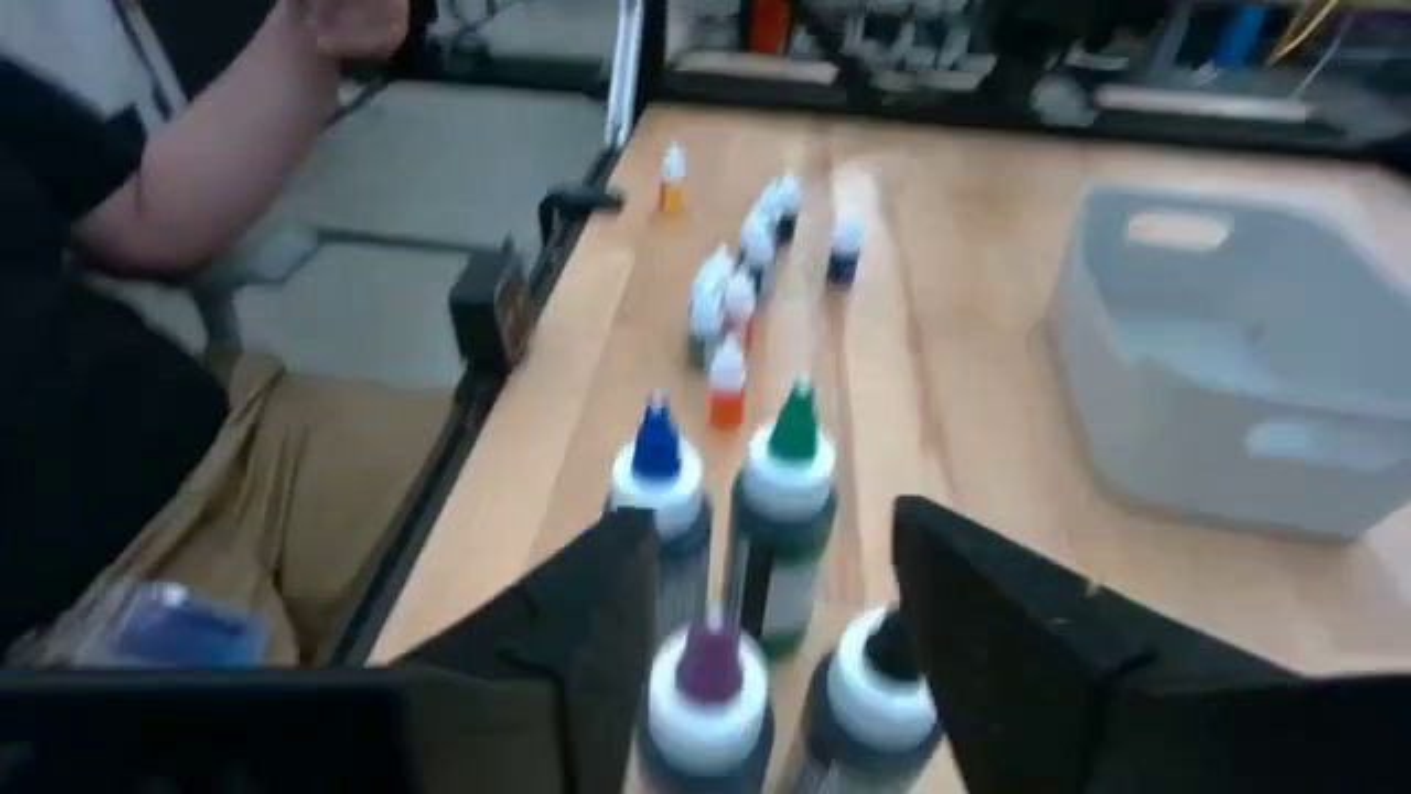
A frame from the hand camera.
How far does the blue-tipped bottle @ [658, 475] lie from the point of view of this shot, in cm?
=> 20.4 cm
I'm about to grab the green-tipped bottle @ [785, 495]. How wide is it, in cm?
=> 3.1 cm
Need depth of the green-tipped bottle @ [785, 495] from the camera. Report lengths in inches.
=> 8.4 in
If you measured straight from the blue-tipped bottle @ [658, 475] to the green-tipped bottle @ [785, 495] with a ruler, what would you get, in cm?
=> 3.9 cm
